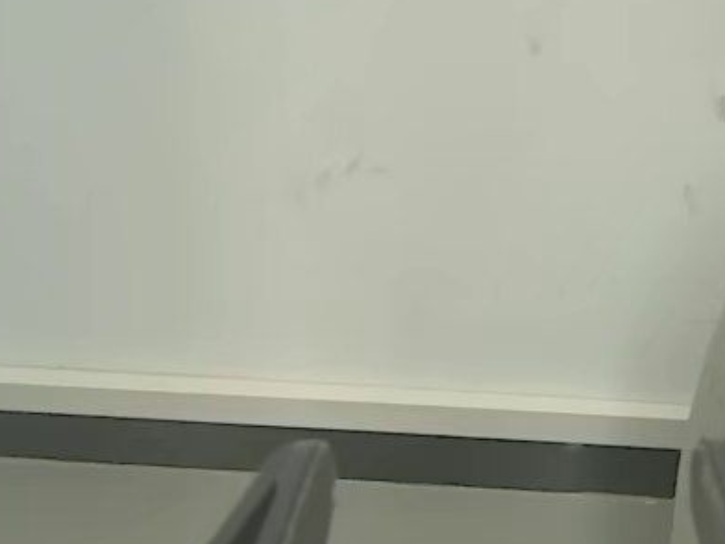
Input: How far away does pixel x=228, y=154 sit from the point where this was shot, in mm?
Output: 482 mm
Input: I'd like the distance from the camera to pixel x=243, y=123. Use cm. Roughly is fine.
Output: 47 cm
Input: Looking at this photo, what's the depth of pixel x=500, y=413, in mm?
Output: 507 mm
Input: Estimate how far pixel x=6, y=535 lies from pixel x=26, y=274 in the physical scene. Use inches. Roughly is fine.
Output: 6 in
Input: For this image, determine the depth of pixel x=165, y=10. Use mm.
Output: 455 mm
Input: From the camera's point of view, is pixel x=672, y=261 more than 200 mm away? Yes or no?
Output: yes
